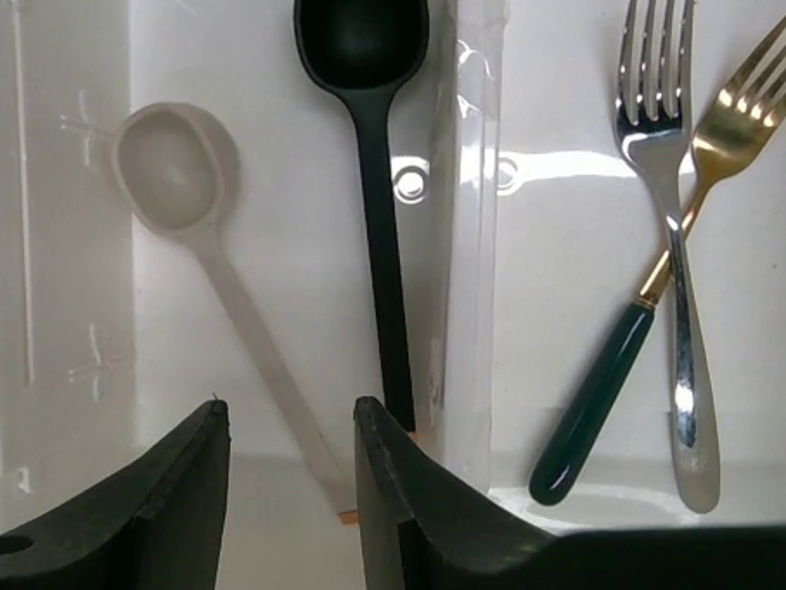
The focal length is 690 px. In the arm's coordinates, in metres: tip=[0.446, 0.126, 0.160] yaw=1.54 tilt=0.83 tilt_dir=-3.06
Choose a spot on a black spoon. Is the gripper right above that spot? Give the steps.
Black spoon: at (362, 26)
Going straight down, the gripper lands at: (342, 357)
Gap right in the image ≈ 0.011 m
Gap up in the image ≈ 0.116 m
Image right, in the arm's axes = (cos(yaw), sin(yaw)) = (cos(1.54), sin(1.54)) = (0.031, 1.000)
Image up, in the arm's axes = (-sin(yaw), cos(yaw)) = (-1.000, 0.031)
Move = gap right × image right + gap up × image up = 0.011 × (0.031, 1.000) + 0.116 × (-1.000, 0.031) = (-0.116, 0.015) m
Goal = tip + move = (0.446, 0.126) + (-0.116, 0.015) = (0.330, 0.141) m
Distance to move = √((-0.116)² + 0.015²) = 0.117 m
Lined up (within 0.02 m)? 0.117 ≥ 0.02, so no
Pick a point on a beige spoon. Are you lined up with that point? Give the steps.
Beige spoon: at (184, 175)
Going straight down, the gripper lands at: (342, 357)
Gap right in the image ≈ -0.054 m
Gap up in the image ≈ 0.068 m
Image right, in the arm's axes = (cos(yaw), sin(yaw)) = (cos(1.54), sin(1.54)) = (0.031, 1.000)
Image up, in the arm's axes = (-sin(yaw), cos(yaw)) = (-1.000, 0.031)
Move = gap right × image right + gap up × image up = -0.054 × (0.031, 1.000) + 0.068 × (-1.000, 0.031) = (-0.070, -0.052) m
Goal = tip + move = (0.446, 0.126) + (-0.070, -0.052) = (0.376, 0.074) m
Distance to move = √((-0.070)² + (-0.052)²) = 0.087 m
Lined up (within 0.02 m)? 0.087 ≥ 0.02, so no
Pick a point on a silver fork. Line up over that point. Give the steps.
Silver fork: at (684, 353)
Going straight down, the gripper lands at: (342, 357)
Gap right in the image ≈ 0.127 m
Gap up in the image ≈ 0.001 m
Image right, in the arm's axes = (cos(yaw), sin(yaw)) = (cos(1.54), sin(1.54)) = (0.031, 1.000)
Image up, in the arm's axes = (-sin(yaw), cos(yaw)) = (-1.000, 0.031)
Move = gap right × image right + gap up × image up = 0.127 × (0.031, 1.000) + 0.001 × (-1.000, 0.031) = (0.003, 0.127) m
Goal = tip + move = (0.446, 0.126) + (0.003, 0.127) = (0.449, 0.253) m
Distance to move = √(0.003² + 0.127²) = 0.127 m
Lined up already (within 0.02 m)? 0.127 ≥ 0.02, so no
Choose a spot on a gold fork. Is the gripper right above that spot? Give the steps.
Gold fork: at (753, 96)
Going straight down, the gripper lands at: (342, 357)
Gap right in the image ≈ 0.147 m
Gap up in the image ≈ 0.093 m
Image right, in the arm's axes = (cos(yaw), sin(yaw)) = (cos(1.54), sin(1.54)) = (0.031, 1.000)
Image up, in the arm's axes = (-sin(yaw), cos(yaw)) = (-1.000, 0.031)
Move = gap right × image right + gap up × image up = 0.147 × (0.031, 1.000) + 0.093 × (-1.000, 0.031) = (-0.088, 0.150) m
Goal = tip + move = (0.446, 0.126) + (-0.088, 0.150) = (0.358, 0.276) m
Distance to move = √((-0.088)² + 0.150²) = 0.174 m
Lined up (within 0.02 m)? 0.174 ≥ 0.02, so no
